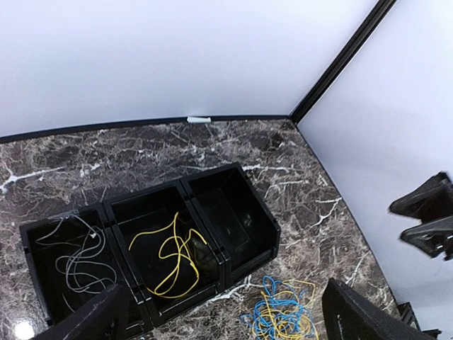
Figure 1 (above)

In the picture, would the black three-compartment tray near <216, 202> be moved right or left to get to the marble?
left

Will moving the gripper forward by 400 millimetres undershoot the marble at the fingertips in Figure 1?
No.

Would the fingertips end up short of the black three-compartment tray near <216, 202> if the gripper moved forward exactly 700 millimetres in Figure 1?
No.

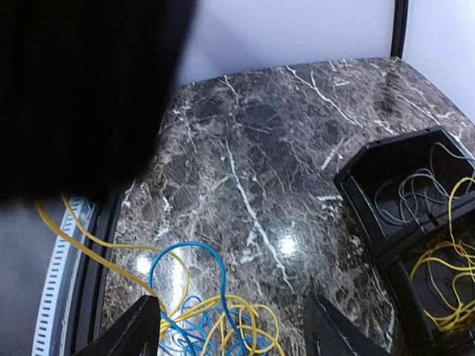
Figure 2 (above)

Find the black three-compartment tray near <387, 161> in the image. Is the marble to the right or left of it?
left

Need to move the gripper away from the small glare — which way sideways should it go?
right

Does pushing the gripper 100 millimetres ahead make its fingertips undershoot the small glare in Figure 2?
Yes.

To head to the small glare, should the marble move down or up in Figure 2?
down

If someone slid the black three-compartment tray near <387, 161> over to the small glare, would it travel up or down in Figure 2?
down

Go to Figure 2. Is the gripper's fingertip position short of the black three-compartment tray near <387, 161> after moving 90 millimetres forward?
Yes.

